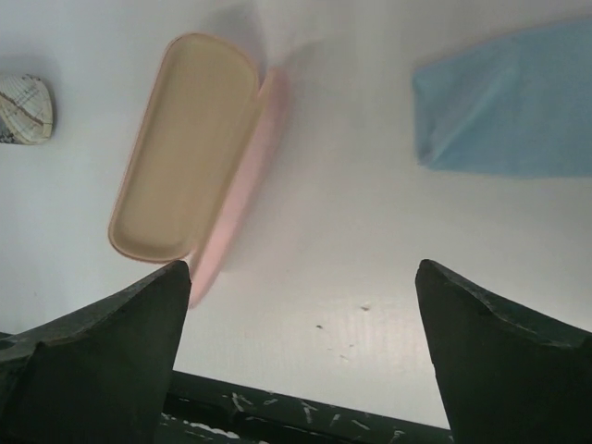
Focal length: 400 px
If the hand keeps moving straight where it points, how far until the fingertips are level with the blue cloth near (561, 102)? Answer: 8 cm in the pointing direction.
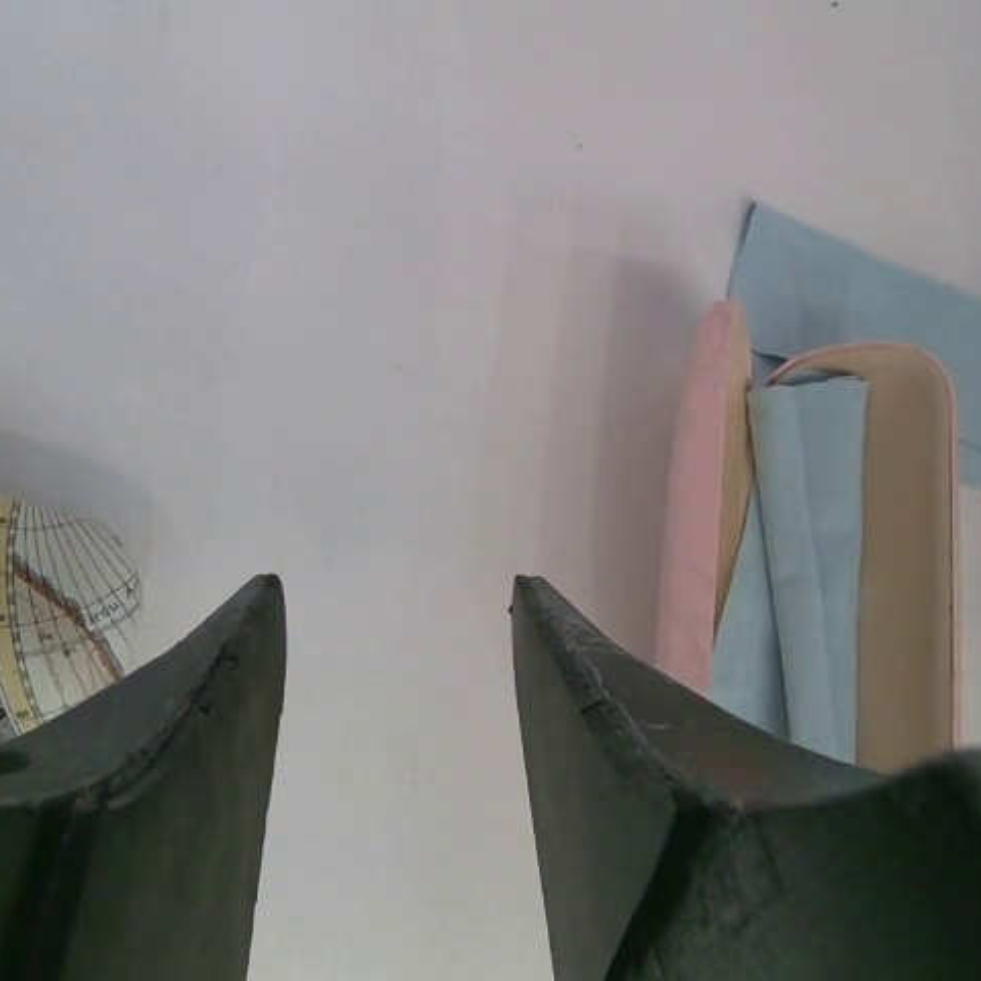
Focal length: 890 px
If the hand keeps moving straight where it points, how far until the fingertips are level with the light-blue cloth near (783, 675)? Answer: 5 cm in the pointing direction.
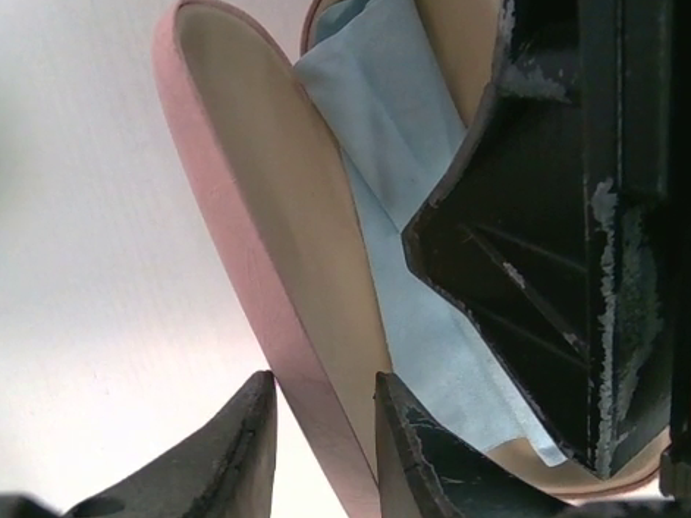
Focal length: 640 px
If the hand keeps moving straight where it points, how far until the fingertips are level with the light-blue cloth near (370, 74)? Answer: 8 cm in the pointing direction.
